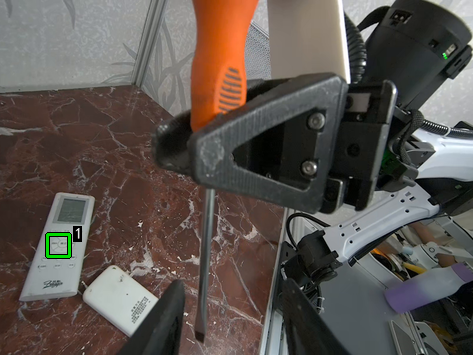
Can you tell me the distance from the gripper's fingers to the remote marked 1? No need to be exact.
32 cm
